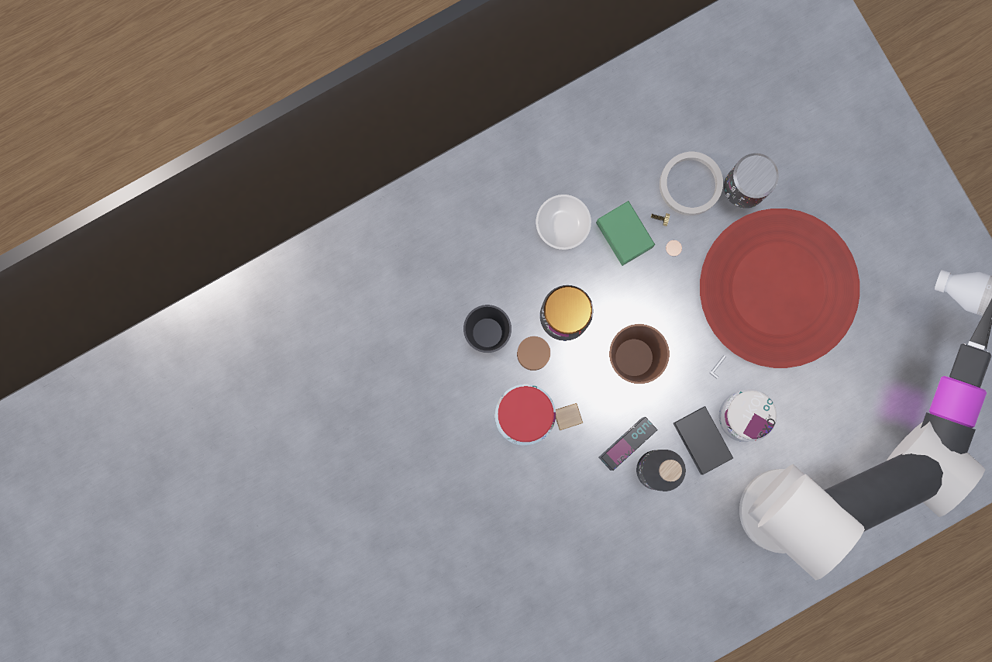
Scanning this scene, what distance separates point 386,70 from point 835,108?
0.693 meters

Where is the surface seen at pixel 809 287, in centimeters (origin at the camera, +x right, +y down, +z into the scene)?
(47.3, -6.5, 291.6)

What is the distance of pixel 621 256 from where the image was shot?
2871mm

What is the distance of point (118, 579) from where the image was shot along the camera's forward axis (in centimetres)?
288.4

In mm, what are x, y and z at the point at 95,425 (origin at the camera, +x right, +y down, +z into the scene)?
(-601, 141, 2900)

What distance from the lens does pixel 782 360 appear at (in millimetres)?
2896

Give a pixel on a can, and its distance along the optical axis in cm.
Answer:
[751, 181], 280.7 cm

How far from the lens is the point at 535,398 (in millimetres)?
2778

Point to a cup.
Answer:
(639, 353)

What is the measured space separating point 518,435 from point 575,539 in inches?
8.59

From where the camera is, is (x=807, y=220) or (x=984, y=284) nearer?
(x=984, y=284)

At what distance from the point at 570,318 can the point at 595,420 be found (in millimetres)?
195

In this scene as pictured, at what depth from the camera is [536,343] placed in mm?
2873

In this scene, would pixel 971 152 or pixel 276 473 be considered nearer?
pixel 276 473

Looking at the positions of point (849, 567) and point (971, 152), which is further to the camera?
point (971, 152)

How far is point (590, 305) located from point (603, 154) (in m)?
0.271

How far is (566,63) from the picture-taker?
11.608 feet

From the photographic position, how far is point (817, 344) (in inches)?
114.18

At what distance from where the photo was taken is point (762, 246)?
292.0 centimetres
